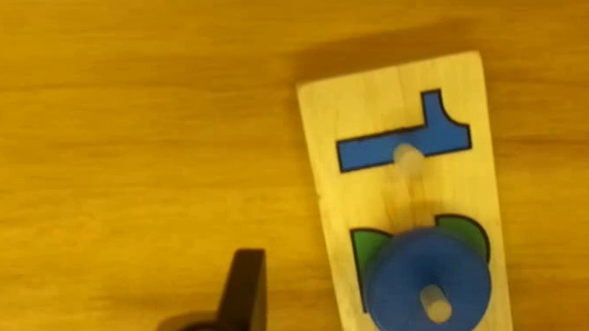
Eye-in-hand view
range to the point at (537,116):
19.5 cm
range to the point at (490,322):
20.2 cm
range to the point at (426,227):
19.2 cm
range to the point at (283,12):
18.8 cm
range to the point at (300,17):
18.8 cm
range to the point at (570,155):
19.8 cm
